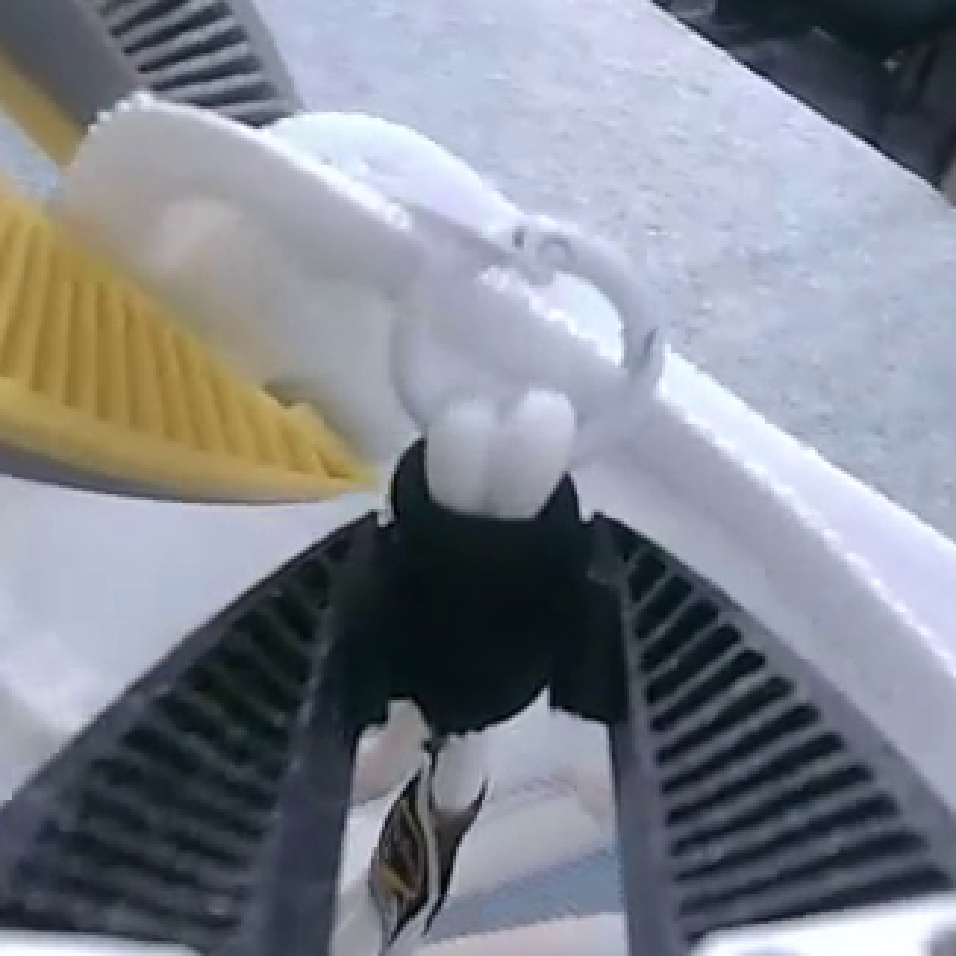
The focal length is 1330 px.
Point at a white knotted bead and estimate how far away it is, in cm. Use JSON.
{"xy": [504, 451], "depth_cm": 12.4}
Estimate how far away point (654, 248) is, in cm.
56.0
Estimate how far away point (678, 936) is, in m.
0.08
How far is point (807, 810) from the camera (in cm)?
9.0
